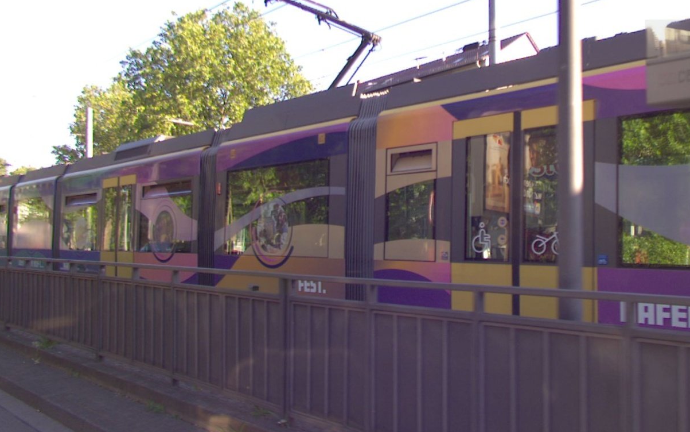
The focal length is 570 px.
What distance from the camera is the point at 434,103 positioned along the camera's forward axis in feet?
20.2

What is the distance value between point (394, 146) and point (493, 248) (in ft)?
5.80

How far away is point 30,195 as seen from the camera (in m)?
15.4

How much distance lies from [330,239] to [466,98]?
8.13 ft

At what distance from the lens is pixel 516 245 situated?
528 centimetres

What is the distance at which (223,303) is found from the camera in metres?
8.80

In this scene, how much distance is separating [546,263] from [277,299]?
13.1ft

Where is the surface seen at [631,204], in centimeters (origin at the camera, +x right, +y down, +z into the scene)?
(240, -9, 461)

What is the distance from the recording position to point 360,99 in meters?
7.40

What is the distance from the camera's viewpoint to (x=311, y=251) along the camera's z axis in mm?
7477

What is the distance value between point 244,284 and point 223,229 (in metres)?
0.93

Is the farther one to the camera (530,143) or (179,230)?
(179,230)

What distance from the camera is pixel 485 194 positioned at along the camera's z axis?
653cm

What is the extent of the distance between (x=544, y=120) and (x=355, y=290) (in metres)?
3.04

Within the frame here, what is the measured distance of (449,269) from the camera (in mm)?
5887

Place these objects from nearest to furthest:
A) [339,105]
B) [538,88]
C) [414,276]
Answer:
[538,88], [414,276], [339,105]

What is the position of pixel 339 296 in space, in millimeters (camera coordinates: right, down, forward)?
(-54, 967, 7155)

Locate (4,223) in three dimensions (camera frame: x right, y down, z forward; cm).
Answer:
(-946, 22, 1687)

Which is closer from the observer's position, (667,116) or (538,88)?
(667,116)

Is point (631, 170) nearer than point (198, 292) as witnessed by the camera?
Yes

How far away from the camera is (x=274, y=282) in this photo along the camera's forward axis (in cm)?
798

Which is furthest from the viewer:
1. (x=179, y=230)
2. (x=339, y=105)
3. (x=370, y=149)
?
(x=179, y=230)

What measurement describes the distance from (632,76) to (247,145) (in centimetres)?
550
